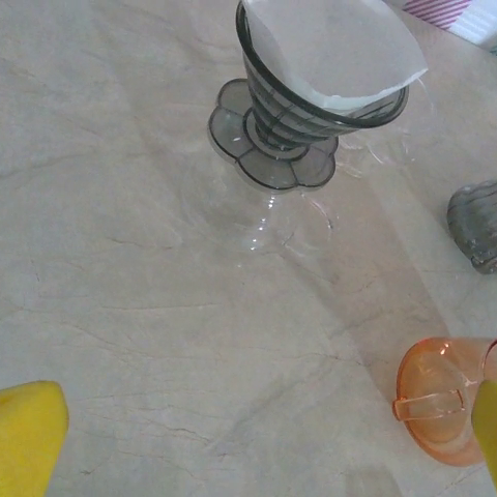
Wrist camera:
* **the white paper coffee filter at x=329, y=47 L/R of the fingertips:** right
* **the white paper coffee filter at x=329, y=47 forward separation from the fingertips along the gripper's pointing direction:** 15.4 cm
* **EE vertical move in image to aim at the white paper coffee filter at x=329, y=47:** up
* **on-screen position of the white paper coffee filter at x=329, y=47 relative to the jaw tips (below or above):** above
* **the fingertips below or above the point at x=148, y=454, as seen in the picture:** above
